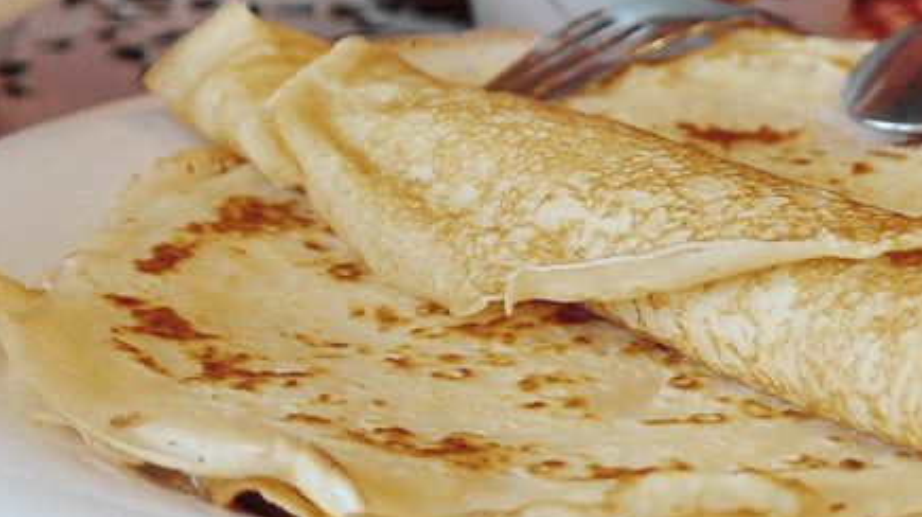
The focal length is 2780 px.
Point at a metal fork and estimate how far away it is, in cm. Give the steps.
Position in the image: (624, 41)
Endpoints: (486, 85), (778, 15)
Apparent size = √((778 − 486)² + (85 − 15)²) = 300 px
Actual size ≈ 5.4 cm
Depth = focal length × actual size / apparent size = 2780 × 5.4 / 300 = 50.0 cm
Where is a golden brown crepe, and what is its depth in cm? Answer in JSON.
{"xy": [643, 422], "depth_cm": 38.7}
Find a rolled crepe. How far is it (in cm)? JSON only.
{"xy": [666, 242], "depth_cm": 39.8}
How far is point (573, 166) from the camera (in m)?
0.427
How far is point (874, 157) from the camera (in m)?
0.460
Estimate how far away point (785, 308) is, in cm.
38.9
